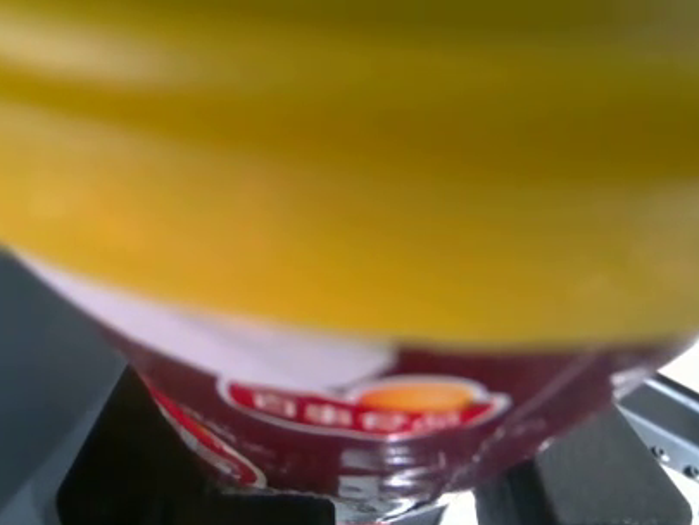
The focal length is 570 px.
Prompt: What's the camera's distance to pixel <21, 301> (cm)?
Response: 31.1 centimetres.

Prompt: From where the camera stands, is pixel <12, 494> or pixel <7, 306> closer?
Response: Pixel <12, 494>.

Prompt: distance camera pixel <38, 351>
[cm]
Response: 29.7 centimetres.

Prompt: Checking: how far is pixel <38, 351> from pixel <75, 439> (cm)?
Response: 5.4 centimetres.

